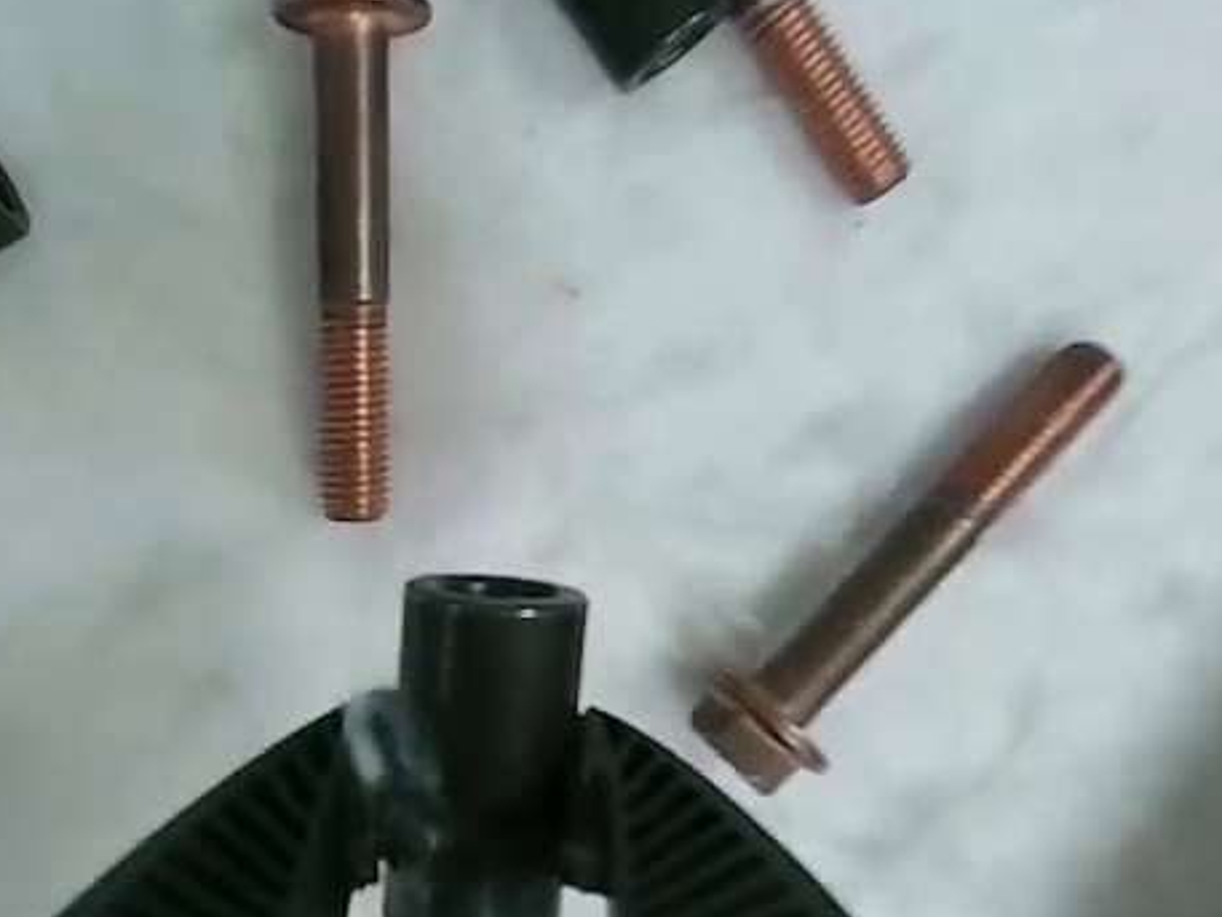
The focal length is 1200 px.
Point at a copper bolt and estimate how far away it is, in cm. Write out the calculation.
Pixel: (755, 715)
Edge pixels: (731, 763), (1122, 371)
Span in the image = sqrt((1122 - 731)**2 + (763 - 371)**2) = 554 px
Actual span ~ 7.2 cm
Depth = focal length * actual span / span in the image = 1200 * 7.2 / 554 = 15.6 cm
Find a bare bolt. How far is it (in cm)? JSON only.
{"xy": [795, 46], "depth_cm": 15.3}
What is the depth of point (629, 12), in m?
0.149
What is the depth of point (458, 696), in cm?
11.7
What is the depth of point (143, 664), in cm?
17.0
